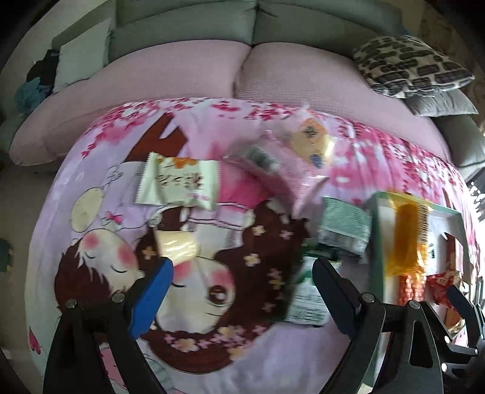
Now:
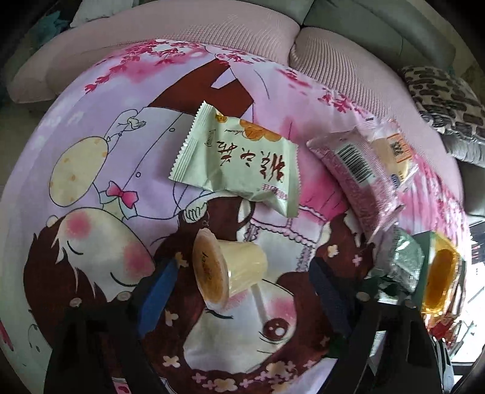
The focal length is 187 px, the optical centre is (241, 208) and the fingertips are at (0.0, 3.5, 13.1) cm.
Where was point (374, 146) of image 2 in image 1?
[286, 138]
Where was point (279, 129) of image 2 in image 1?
[205, 153]
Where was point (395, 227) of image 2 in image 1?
[324, 199]
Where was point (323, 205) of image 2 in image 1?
[244, 198]
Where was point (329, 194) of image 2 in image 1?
[251, 188]
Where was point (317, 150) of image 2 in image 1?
[232, 159]
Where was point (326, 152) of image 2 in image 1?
[239, 159]
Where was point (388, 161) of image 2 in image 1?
[302, 145]
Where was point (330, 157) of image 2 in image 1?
[244, 161]
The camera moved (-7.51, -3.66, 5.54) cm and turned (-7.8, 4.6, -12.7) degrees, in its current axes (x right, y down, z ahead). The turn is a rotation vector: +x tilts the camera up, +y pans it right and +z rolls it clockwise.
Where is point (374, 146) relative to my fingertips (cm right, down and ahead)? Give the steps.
In image 1: (286, 138)
Lens distortion: too large to triangulate
Depth by eye ≈ 14.7 cm
Right of the camera ≈ 13.5 cm
Down from the camera ≈ -6.4 cm
Offset = (right, down, depth) - fingertips = (13.5, -6.4, 14.7) - (0.0, 3.5, 13.1) = (13.5, -9.9, 1.6) cm
Would the fingertips close on that exact spot? no
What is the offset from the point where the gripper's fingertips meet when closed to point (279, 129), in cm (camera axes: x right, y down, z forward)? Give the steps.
In image 1: (205, 153)
Lens distortion: small
With the camera's turn undone = (205, 153) rotated by (7.8, -4.6, 12.7) degrees = (204, 114)
Shift in x = 204 - 279 = -75 px
Pixels from centre = 204 - 241 = -37 px
Depth = (focal length * move right - pixels from centre * move ahead) / shift = (187 * (-7.51) - (-37) * 5.54) / (-75) = (-1404.37 - (-204.98)) / (-75) = -1199.39 / (-75) = 16.0 cm
Right of the camera ≈ 3.5 cm
Down from the camera ≈ -7.3 cm
Offset = (right, down, depth) - fingertips = (3.5, -7.3, 16.0) - (0.0, 3.5, 13.1) = (3.5, -10.8, 2.9) cm
Would the fingertips close on that exact spot? no
